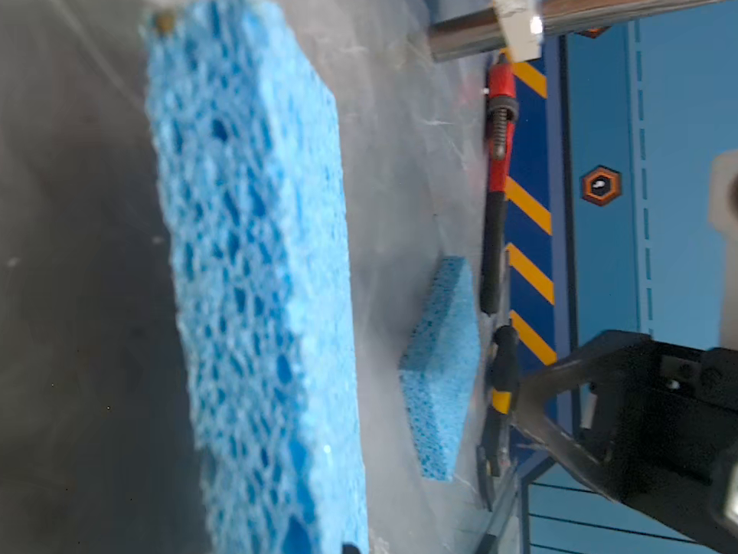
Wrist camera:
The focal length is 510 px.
Question: What is the depth value of the point at (666, 353)? No need to be exact.
Answer: Roughly 10 inches.

Question: please estimate depth for the point at (182, 221)
No need to be exact.
Answer: Roughly 2 inches.

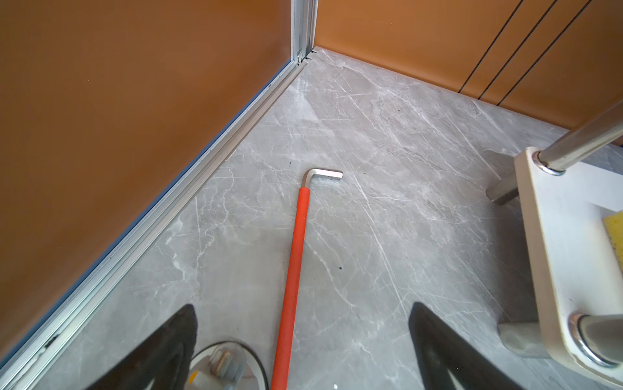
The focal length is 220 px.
Question: What is the depth value of the point at (182, 84)? No need to be exact.
Answer: Roughly 9 inches.

Question: please estimate depth for the point at (546, 321)
No need to be exact.
Answer: Roughly 6 inches.

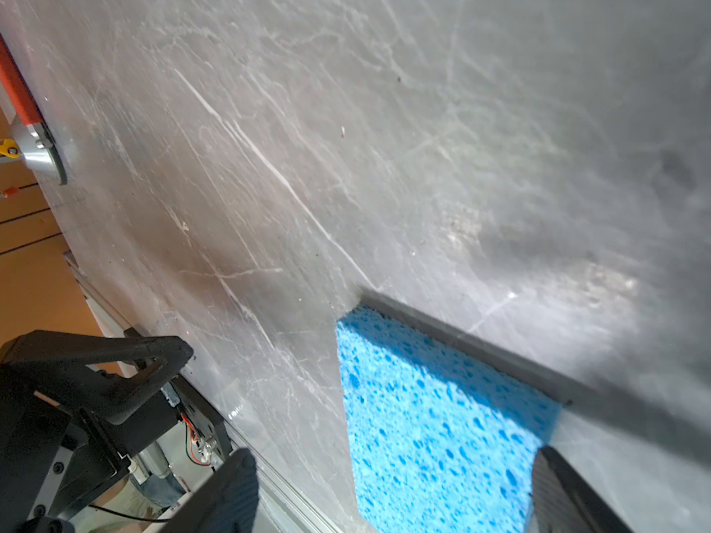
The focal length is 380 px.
Question: What is the depth value of the point at (24, 531)? No need to be exact.
Answer: Roughly 8 inches.

Question: please estimate depth for the point at (151, 327)
No need to be exact.
Answer: Roughly 17 inches.

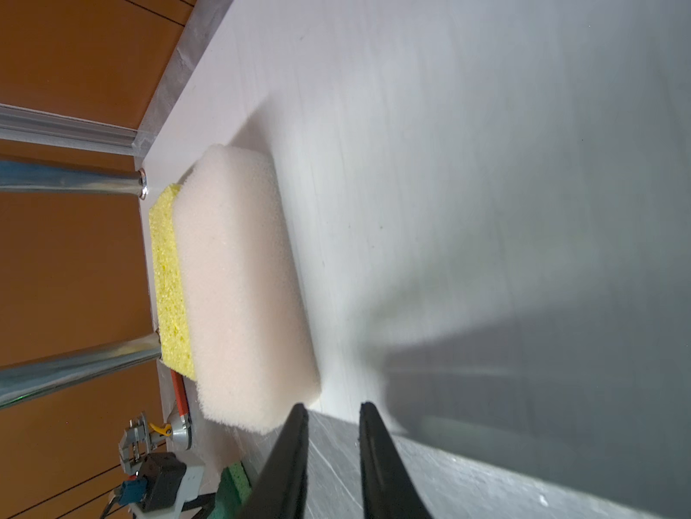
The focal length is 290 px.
Question: What is the depth value of the point at (480, 472)? No need to be exact.
Answer: Roughly 6 inches.

Question: please estimate depth for the point at (140, 188)
No need to be exact.
Answer: Roughly 12 inches.

